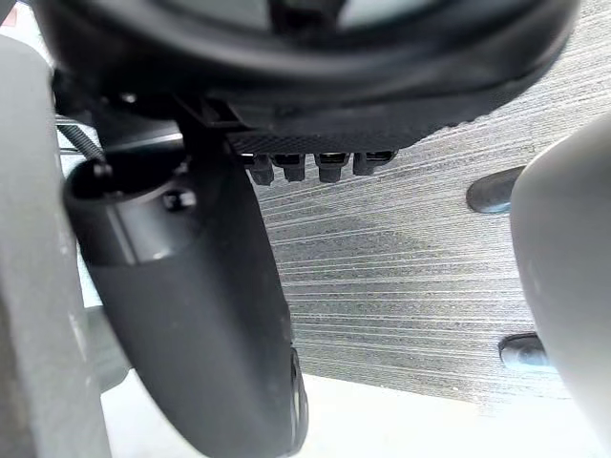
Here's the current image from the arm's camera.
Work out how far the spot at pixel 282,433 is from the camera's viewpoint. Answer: 87 mm
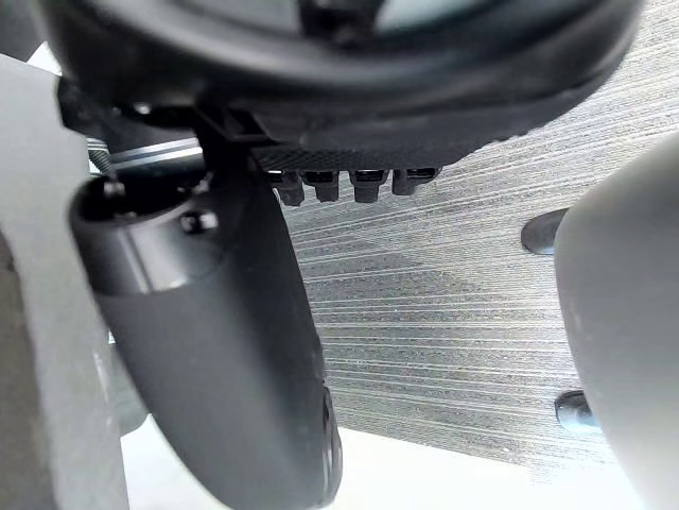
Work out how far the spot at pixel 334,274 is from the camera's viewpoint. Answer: 776 mm
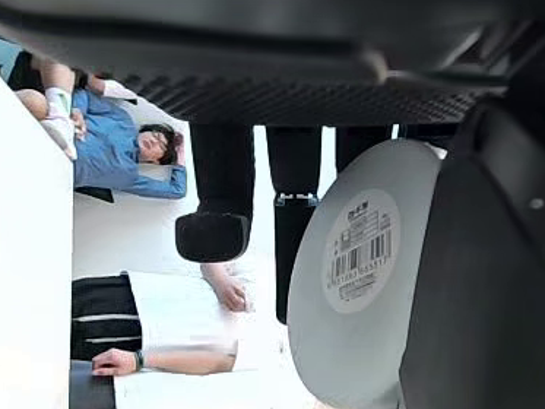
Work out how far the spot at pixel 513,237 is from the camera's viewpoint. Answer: 45 mm
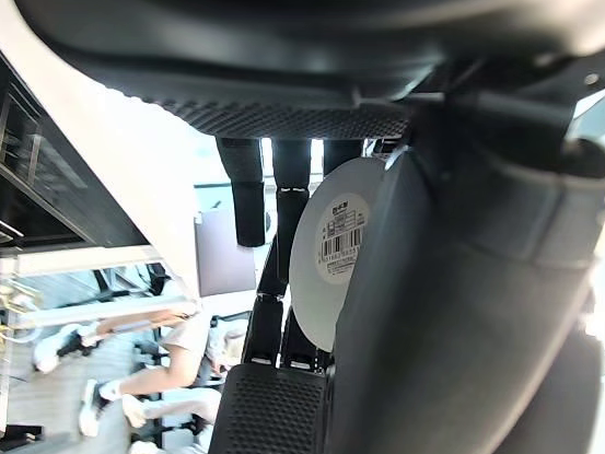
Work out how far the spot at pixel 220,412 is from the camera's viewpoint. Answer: 133 mm
